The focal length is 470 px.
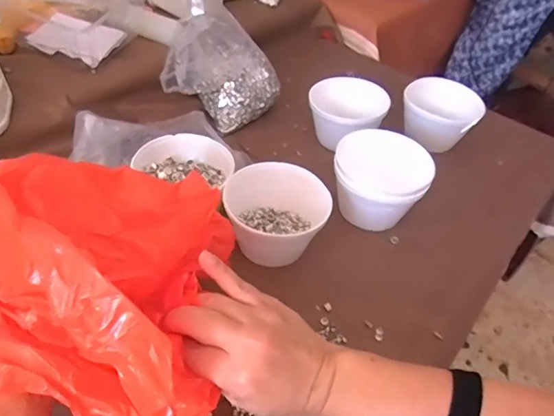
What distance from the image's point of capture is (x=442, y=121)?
734 mm

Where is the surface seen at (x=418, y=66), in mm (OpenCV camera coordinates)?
(362, -361, 1194)

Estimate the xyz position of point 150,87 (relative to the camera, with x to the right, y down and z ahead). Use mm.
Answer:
(-202, -193, 748)

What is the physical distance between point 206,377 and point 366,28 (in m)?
0.89

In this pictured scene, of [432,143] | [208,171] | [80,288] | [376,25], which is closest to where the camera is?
[80,288]

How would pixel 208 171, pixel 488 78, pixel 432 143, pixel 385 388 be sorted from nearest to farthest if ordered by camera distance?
1. pixel 385 388
2. pixel 208 171
3. pixel 432 143
4. pixel 488 78

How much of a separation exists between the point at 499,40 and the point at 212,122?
3.285 feet

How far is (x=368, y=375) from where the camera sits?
0.37 metres

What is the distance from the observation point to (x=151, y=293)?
1.361ft

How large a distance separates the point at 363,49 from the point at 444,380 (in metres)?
0.82

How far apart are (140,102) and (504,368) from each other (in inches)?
44.75

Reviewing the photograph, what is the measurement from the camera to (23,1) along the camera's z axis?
794 millimetres

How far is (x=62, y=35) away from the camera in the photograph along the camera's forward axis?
683mm

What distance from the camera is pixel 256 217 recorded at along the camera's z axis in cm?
60.4

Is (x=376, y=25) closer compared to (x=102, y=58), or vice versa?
(x=102, y=58)

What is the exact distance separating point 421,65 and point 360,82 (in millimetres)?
555

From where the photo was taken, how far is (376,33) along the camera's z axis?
3.349 feet

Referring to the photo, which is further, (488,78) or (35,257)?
(488,78)

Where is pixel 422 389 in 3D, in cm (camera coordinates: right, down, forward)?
(11.0, 13.6, 35.2)

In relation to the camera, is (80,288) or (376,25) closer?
(80,288)

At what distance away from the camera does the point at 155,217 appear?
0.39 meters

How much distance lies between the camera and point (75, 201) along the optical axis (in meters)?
0.37

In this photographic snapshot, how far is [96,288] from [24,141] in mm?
425
